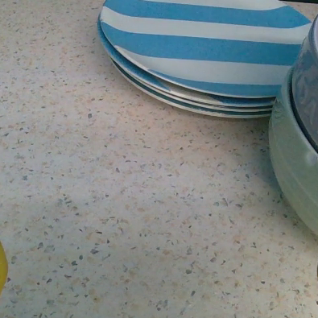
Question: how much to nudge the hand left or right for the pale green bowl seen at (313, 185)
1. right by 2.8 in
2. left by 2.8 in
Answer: 1

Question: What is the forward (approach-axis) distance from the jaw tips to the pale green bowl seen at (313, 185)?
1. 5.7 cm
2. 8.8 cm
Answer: 1

